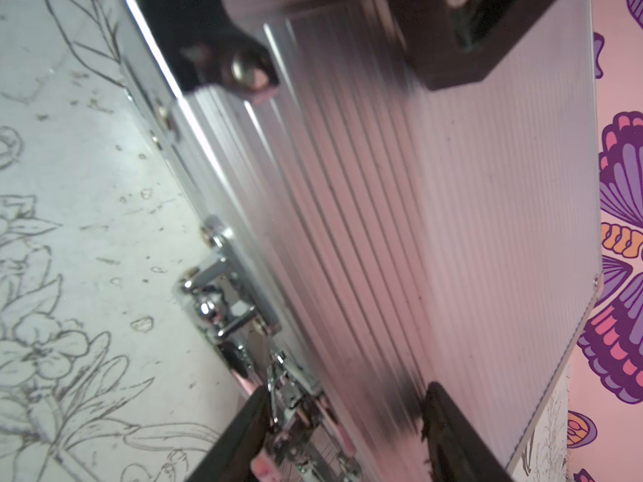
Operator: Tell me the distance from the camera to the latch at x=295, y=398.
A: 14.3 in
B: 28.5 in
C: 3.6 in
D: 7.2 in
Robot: C
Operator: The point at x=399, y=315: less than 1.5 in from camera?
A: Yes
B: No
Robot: B
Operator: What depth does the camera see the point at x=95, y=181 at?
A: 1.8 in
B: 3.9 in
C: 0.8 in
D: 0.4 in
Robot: B
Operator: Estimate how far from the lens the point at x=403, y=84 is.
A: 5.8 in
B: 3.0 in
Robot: B
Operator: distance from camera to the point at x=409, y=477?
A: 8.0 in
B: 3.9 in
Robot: B
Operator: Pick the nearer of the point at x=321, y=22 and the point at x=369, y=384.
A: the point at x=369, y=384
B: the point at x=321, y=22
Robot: B
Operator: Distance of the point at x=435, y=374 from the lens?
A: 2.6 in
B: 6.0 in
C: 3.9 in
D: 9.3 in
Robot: C
